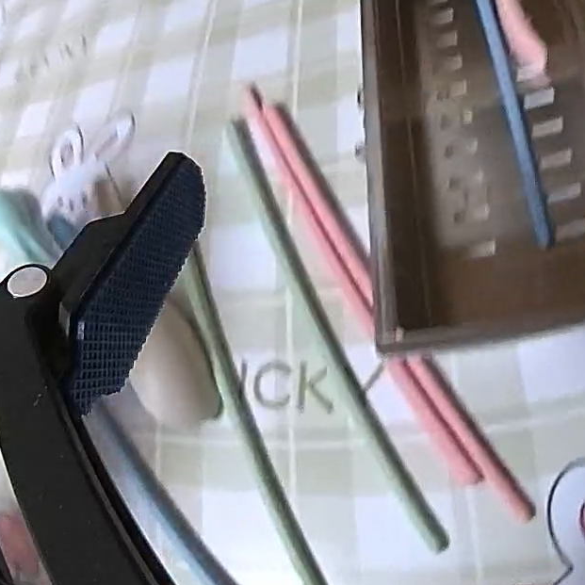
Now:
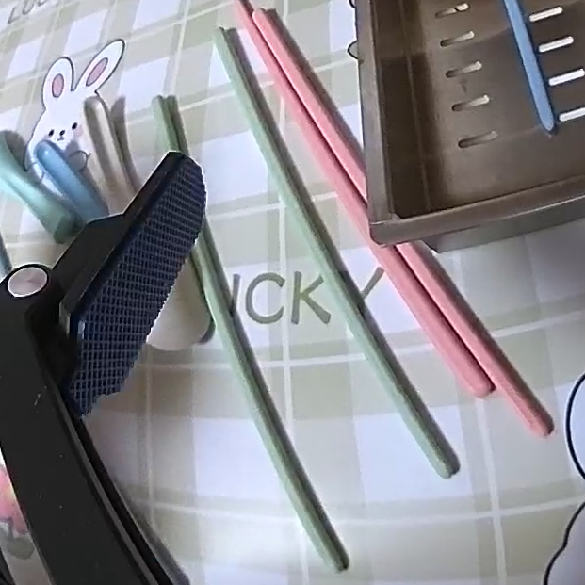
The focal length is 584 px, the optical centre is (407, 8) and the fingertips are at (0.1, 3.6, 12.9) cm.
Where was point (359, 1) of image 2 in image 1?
[367, 95]
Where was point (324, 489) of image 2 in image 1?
[323, 556]
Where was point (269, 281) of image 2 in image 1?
[277, 369]
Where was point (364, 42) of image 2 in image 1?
[370, 138]
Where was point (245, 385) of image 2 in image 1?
[251, 460]
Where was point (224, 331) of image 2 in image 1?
[233, 411]
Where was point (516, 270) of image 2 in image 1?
[507, 374]
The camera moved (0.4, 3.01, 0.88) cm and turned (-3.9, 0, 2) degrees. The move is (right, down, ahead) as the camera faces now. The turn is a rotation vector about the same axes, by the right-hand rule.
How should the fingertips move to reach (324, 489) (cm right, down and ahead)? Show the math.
In image 1: (323, 556)
Lens distortion: large, but it mostly cancels out here
Without the rotation = (323, 556) rotated by (3.9, 0, -2) degrees = (345, 488)
Shift in x = 345 - 324 = 21 px
Pixels from centre = 345 - 407 = -62 px
Depth = (focal length × move right - pixels from centre × move ahead) / shift = (584 × 0.4 - (-62) × 0.88) / 21 = (233.6 - (-54.56)) / 21 = 288.16 / 21 = 13.7 cm
Right of the camera ≈ -2.7 cm
Down from the camera ≈ 15.3 cm
Offset = (right, down, depth) - fingertips = (-2.7, 15.3, 13.7) - (0.1, 3.6, 12.9) = (-2.8, 11.7, 0.8) cm
Would closing now pinch that exact spot? no
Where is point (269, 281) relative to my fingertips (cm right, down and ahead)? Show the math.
In image 1: (277, 369)
Lens distortion: too large to triangulate
Depth ≈ 19.7 cm
Right of the camera ≈ -5.2 cm
Down from the camera ≈ 10.2 cm
Offset = (right, down, depth) - fingertips = (-5.2, 10.2, 19.7) - (0.1, 3.6, 12.9) = (-5.3, 6.6, 6.8) cm
Would closing now pinch that exact spot? no
